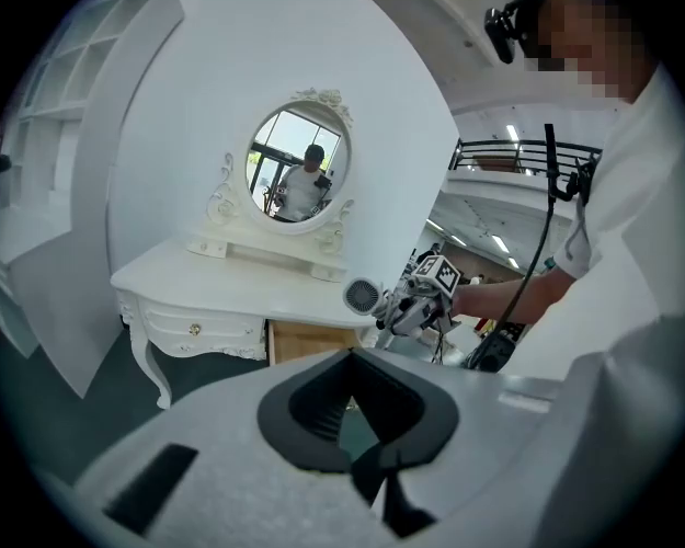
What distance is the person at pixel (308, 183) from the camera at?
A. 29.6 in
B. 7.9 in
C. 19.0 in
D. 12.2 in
A

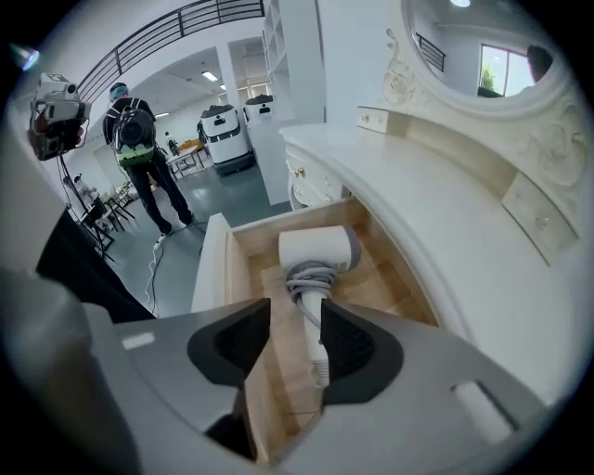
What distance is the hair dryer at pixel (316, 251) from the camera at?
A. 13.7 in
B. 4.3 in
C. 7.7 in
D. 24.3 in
C

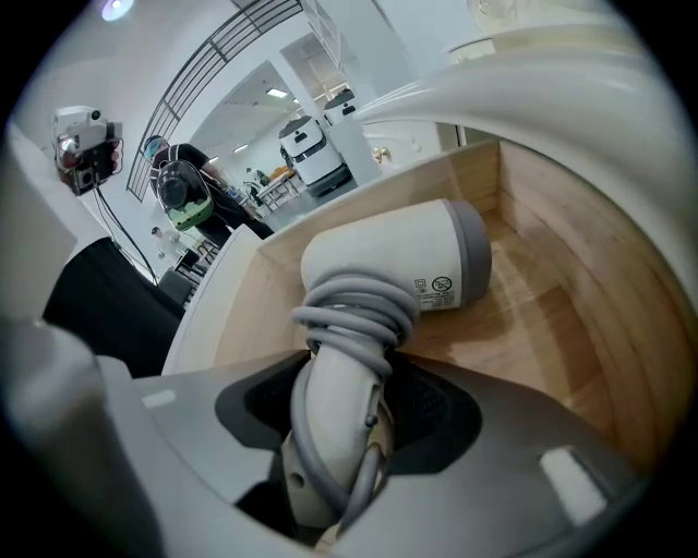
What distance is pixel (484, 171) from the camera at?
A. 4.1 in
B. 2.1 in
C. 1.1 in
A

